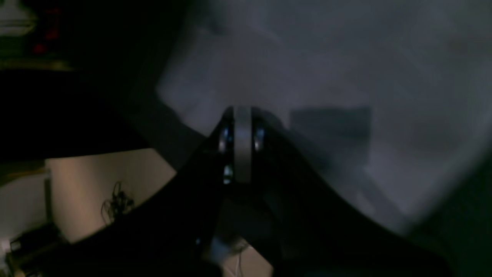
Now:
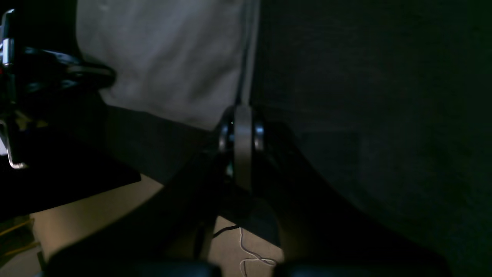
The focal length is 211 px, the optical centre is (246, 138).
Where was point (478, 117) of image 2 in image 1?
out of view
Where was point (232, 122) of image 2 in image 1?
on the gripper
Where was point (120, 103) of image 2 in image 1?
[203, 127]
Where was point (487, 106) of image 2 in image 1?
out of view
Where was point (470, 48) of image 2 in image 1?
out of view
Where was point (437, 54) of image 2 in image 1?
out of view
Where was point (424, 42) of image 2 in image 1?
out of view
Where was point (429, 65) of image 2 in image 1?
out of view
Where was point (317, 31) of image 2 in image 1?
out of view
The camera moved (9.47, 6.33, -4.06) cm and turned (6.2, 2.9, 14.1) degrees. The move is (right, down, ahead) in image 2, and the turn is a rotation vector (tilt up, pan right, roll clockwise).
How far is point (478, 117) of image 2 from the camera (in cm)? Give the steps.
In image 1: out of view, so can't triangulate
Depth ≈ 12.0 cm
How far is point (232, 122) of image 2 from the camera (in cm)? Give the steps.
In image 1: it moves with the camera, so can't triangulate
Depth ≈ 9.3 cm
